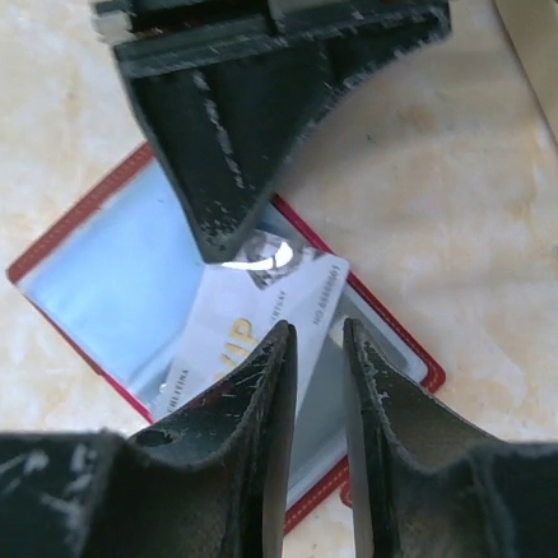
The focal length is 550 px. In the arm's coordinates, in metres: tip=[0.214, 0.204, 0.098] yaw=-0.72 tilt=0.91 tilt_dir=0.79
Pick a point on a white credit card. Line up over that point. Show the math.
White credit card: at (279, 283)
Where the gripper would land: (306, 315)
Gap right in the image ≈ -0.011 m
Gap up in the image ≈ 0.013 m
Image right, in the arm's axes = (cos(yaw), sin(yaw)) = (cos(-0.72), sin(-0.72)) = (0.752, -0.659)
Image up, in the arm's axes = (-sin(yaw), cos(yaw)) = (0.659, 0.752)
Move = gap right · image right + gap up · image up = -0.011 · (0.752, -0.659) + 0.013 · (0.659, 0.752) = (0.000, 0.017) m
New position = tip + move = (0.214, 0.204) + (0.000, 0.017) = (0.214, 0.221) m
Distance to move = √(0.000² + 0.017²) = 0.017 m
Lined up to begin with (within 0.02 m)? 0.017 < 0.02, so yes
